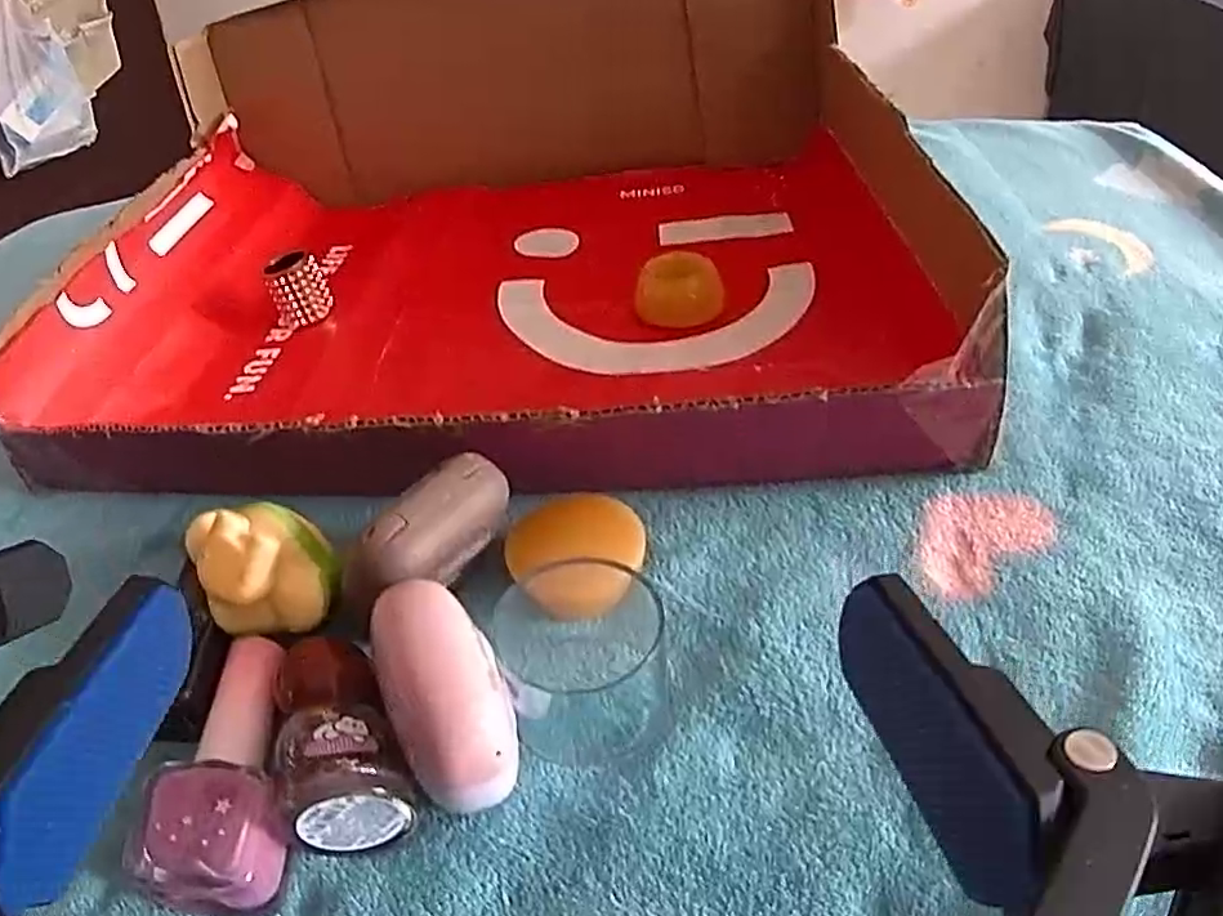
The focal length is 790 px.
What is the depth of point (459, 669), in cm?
15.2
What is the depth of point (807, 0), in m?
0.37
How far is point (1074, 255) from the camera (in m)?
0.30
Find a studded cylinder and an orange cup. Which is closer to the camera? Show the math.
Studded cylinder: at (300, 287), depth: about 35.1 cm
Orange cup: at (678, 287), depth: about 30.1 cm
Compare the depths: 30.1 < 35.1
Answer: orange cup
